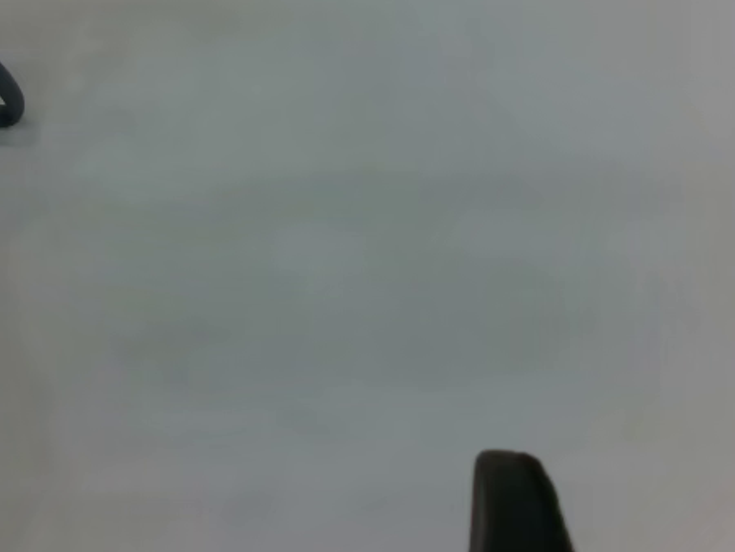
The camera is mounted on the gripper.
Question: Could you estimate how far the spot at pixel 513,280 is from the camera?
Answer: 52 cm.

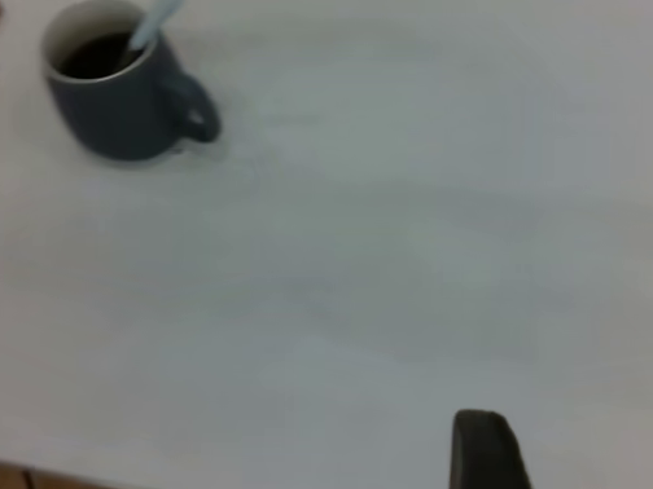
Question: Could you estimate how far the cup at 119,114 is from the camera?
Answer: 51 cm.

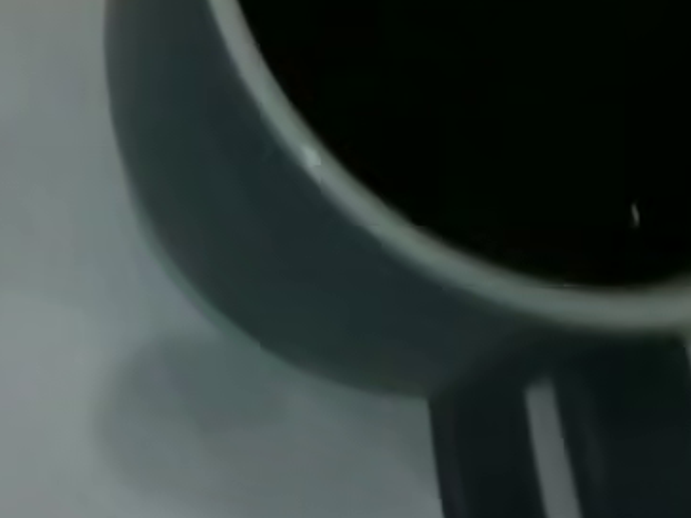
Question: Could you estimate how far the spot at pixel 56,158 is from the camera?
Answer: 20 cm.

